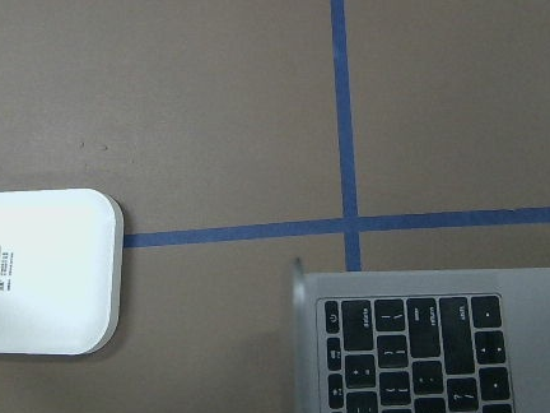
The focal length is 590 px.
Taking depth into account, point (125,107) and point (381,105) are 19.9 cm apart.
The distance from the camera to point (125,107) is 46.3 cm.
Point (167,333) lies at roughly 42.6 cm from the camera.
The range from the camera to point (87,194) is 44.0 cm.
The picture puts point (381,105) at a depth of 42.2 cm.
The depth of point (322,171) is 42.3 cm.
Relative to the camera, point (119,22) sits at a depth of 47.7 cm.
